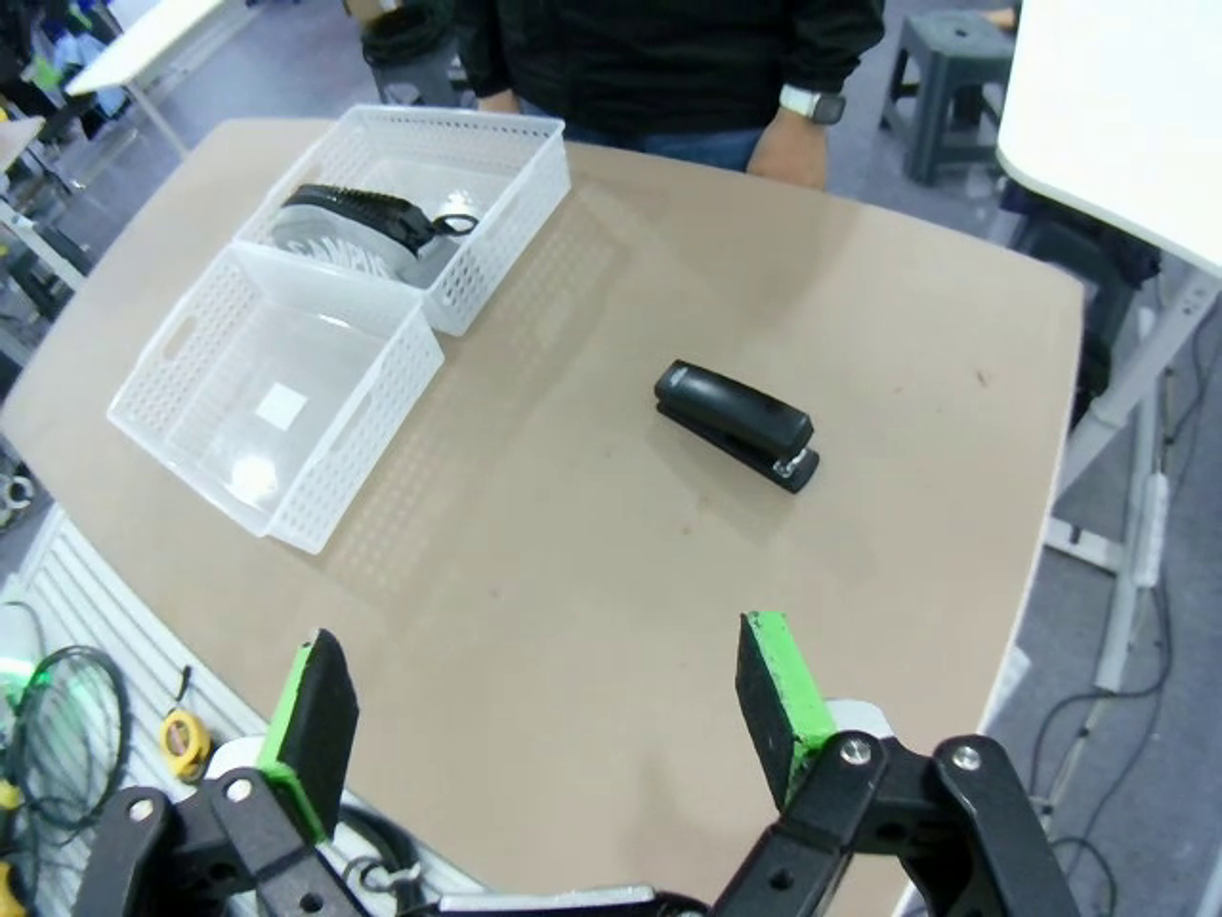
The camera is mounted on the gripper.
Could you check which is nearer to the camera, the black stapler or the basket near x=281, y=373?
black stapler
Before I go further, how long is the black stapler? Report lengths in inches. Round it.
5
